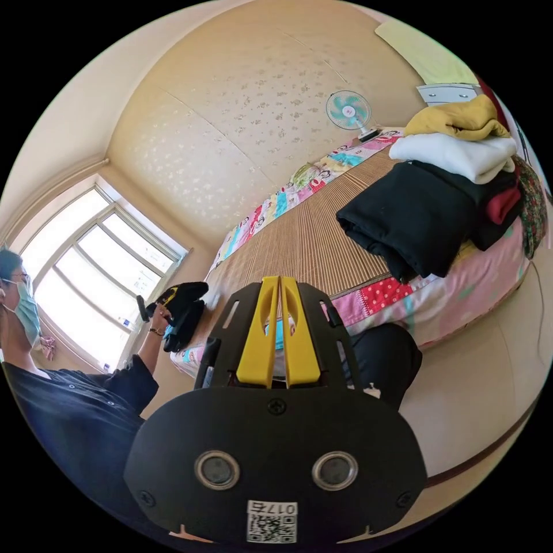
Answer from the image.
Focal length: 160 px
1. Depth-wise, which is further back, the surface at 209,260 or the surface at 377,283?
The surface at 209,260.
2. How far off is the surface at 159,260 from whoever took this picture? (Unit: feet)
~6.6 ft.
3. Could you estimate how far the surface at 151,193 is from the camera? (Unit: feet)
~5.9 ft.
4. Which is nearer in depth, the surface at 321,246 or the surface at 333,168?
The surface at 321,246.
5. How far does the camera sit from the surface at 180,213? (Unit: feet)
~6.7 ft.
6. Distance from the surface at 209,260 to the surface at 180,213? (Unit: feet)
~2.9 ft.
7. Please compute the straight-line distance between the surface at 151,193 and the surface at 159,260. (Unit: feet)
~3.5 ft.
